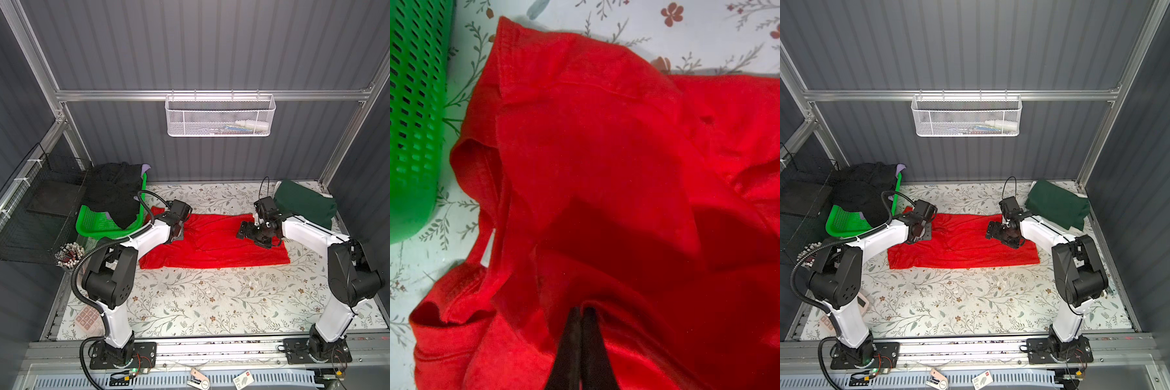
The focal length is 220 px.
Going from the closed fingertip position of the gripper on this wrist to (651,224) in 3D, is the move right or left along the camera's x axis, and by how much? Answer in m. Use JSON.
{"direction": "right", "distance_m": 0.041}

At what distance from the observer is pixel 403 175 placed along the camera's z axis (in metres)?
0.14

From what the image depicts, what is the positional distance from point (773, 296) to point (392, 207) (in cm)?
22.1

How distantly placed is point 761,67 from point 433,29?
0.24m

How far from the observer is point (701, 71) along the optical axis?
6.15 inches

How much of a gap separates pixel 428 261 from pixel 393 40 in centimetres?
14.7

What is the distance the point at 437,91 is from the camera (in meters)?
0.17

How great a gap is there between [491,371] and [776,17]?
11.45 inches

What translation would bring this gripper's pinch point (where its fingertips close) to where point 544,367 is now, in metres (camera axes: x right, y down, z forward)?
(-0.022, 0.049, 0.041)

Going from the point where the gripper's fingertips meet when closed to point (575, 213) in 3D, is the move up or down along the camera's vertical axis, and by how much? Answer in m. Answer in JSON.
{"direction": "up", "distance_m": 0.041}

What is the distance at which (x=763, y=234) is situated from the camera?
12.6cm

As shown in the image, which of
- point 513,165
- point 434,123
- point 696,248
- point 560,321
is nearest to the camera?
point 560,321

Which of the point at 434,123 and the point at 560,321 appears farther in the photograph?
the point at 434,123

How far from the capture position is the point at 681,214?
5.02 inches

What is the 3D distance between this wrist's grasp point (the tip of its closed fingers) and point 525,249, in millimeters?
69

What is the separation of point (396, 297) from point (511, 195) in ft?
0.44

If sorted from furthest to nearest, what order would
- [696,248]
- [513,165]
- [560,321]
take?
[513,165], [696,248], [560,321]

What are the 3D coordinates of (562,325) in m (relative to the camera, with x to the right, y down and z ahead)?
(-0.010, 0.052, 0.093)

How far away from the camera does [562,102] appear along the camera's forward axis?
147 mm

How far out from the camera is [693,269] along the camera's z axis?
12.4cm

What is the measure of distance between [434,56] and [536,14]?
8.8 centimetres

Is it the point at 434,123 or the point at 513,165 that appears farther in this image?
the point at 434,123

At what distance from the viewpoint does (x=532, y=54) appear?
0.15 m

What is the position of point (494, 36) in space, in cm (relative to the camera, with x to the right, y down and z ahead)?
(-7.9, -12.8, 18.8)

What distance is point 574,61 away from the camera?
0.15m

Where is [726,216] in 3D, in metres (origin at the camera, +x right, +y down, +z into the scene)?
(0.083, 0.012, 0.131)
